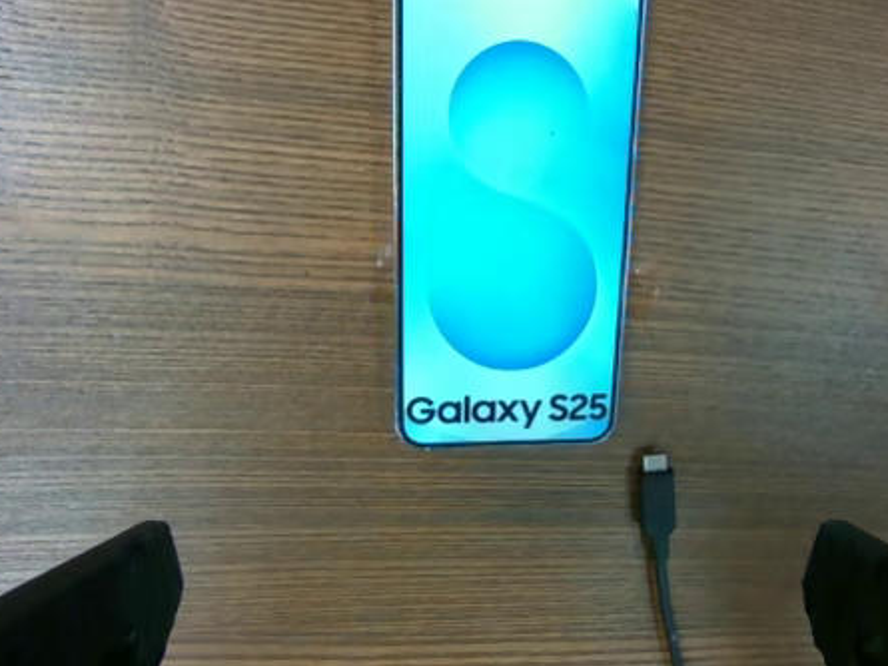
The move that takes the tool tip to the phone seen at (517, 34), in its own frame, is 0.6 cm to the right, 6.6 cm up and 12.6 cm forward.
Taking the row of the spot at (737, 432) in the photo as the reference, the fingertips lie below it.
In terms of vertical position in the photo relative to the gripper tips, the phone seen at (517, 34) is further up.
